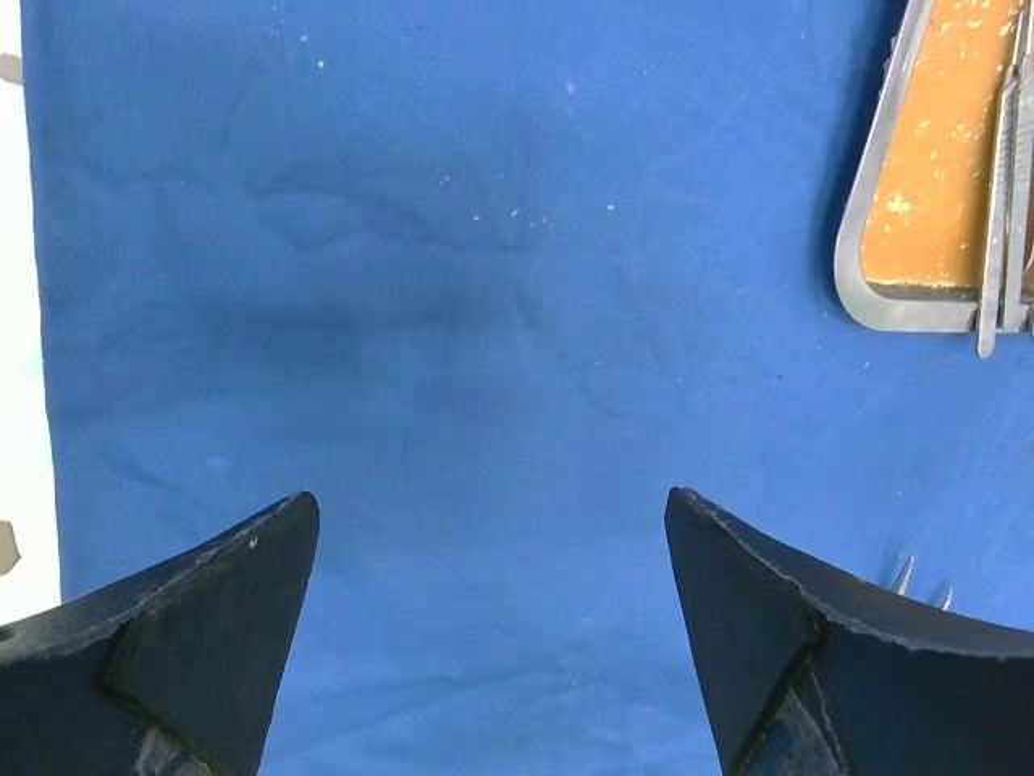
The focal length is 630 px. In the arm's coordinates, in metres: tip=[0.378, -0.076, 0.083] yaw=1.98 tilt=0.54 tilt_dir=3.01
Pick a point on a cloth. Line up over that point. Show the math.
Cloth: pixel (469, 270)
Where the gripper would land: (442, 397)
Offset right in the image ≈ 0.010 m
Offset up in the image ≈ 0.040 m
Image right, in the arm's axes = (cos(yaw), sin(yaw)) = (cos(1.98), sin(1.98)) = (-0.398, 0.917)
Image up, in the arm's axes = (-sin(yaw), cos(yaw)) = (-0.917, -0.398)
Move = offset right × image right + offset up × image up = 0.010 × (-0.398, 0.917) + 0.040 × (-0.917, -0.398) = (-0.041, -0.007) m
New position = tip + move = (0.378, -0.076) + (-0.041, -0.007) = (0.337, -0.083) m
Distance to move = √((-0.041)² + (-0.007)²) = 0.042 m
Lined up before the move (within 0.02 m)? 0.042 ≥ 0.02, so no
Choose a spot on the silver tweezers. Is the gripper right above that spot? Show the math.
Silver tweezers: pixel (1007, 259)
Where the gripper would land: (442, 397)
Offset right in the image ≈ 0.227 m
Offset up in the image ≈ 0.036 m
Image right, in the arm's axes = (cos(yaw), sin(yaw)) = (cos(1.98), sin(1.98)) = (-0.398, 0.917)
Image up, in the arm's axes = (-sin(yaw), cos(yaw)) = (-0.917, -0.398)
Move = offset right × image right + offset up × image up = 0.227 × (-0.398, 0.917) + 0.036 × (-0.917, -0.398) = (-0.123, 0.194) m
New position = tip + move = (0.378, -0.076) + (-0.123, 0.194) = (0.255, 0.118) m
Distance to move = √((-0.123)² + 0.194²) = 0.230 m
Lined up (within 0.02 m)? 0.230 ≥ 0.02, so no
